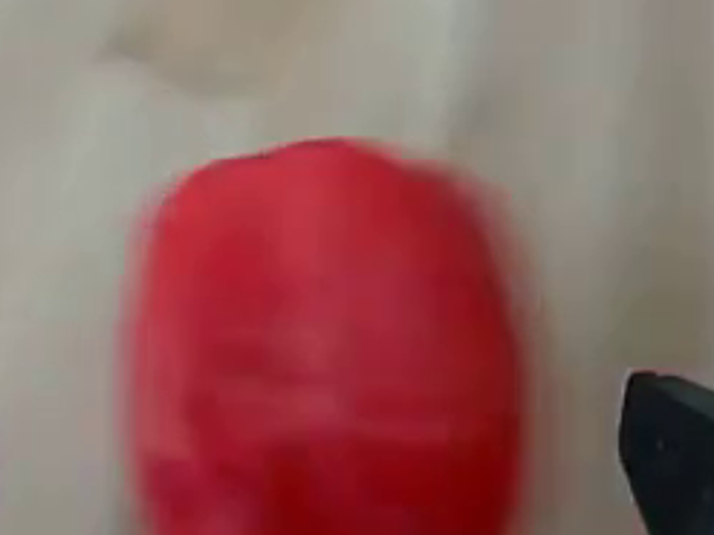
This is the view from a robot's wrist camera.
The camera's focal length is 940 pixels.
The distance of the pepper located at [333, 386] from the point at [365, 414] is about 0.7 cm.
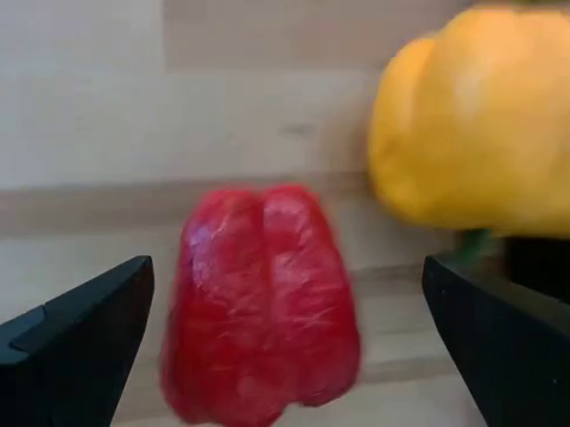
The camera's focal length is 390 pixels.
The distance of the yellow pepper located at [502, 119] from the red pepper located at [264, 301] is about 8.8 cm.
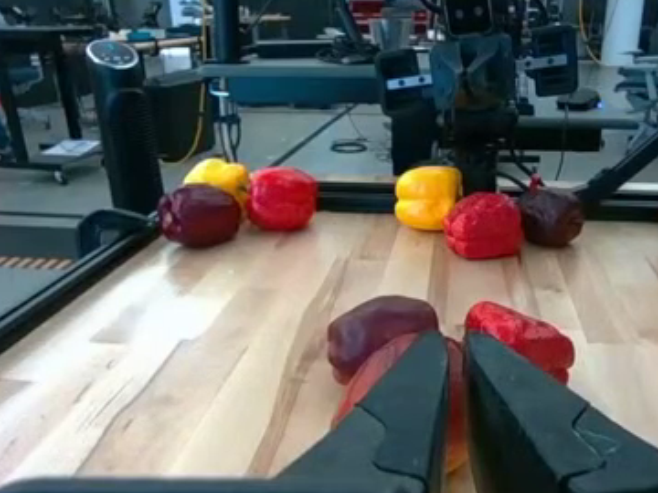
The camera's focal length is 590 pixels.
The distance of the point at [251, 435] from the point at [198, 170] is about 41.1 cm.
